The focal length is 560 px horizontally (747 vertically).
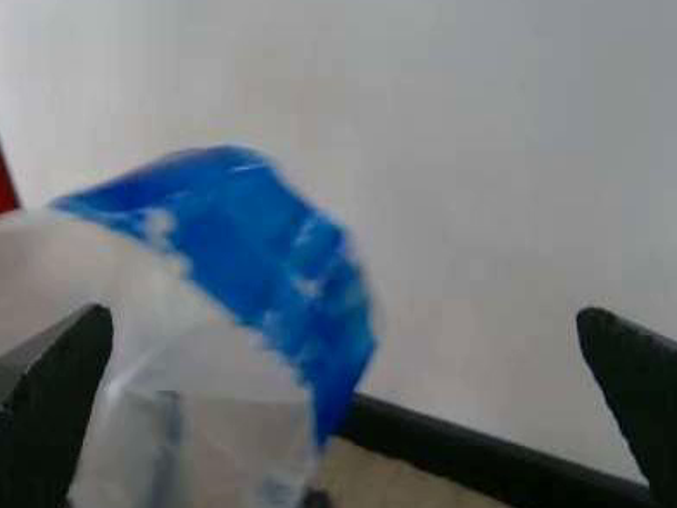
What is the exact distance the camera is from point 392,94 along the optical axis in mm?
453

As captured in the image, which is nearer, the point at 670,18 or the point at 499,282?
the point at 670,18

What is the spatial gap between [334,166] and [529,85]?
0.174 metres

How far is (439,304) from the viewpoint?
496 mm

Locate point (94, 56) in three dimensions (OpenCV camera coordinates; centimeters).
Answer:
(-28.5, -17.3, 64.3)

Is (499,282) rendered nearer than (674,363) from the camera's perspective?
No

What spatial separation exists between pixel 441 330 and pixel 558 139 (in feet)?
0.533

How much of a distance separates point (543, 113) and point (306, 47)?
0.633 feet

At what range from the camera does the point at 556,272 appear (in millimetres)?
429

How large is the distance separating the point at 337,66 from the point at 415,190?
0.099 m

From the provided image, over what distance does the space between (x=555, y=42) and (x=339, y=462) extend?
364 millimetres

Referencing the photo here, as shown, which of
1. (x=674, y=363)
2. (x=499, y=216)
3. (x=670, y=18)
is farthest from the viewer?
(x=499, y=216)

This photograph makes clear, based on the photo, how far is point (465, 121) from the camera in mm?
429

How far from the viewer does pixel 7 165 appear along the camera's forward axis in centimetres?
89.4

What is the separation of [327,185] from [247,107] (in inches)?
3.82

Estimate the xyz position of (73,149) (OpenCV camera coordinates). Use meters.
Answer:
(-0.358, -0.106, 0.737)

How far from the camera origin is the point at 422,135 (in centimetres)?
45.1

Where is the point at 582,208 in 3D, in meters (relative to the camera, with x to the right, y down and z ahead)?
(0.165, -0.023, 0.404)

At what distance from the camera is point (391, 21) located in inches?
17.05

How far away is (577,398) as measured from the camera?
0.454m

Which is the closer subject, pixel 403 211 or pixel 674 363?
pixel 674 363

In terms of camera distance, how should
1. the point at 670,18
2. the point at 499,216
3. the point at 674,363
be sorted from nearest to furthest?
the point at 674,363, the point at 670,18, the point at 499,216

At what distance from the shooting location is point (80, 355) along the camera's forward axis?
0.330ft
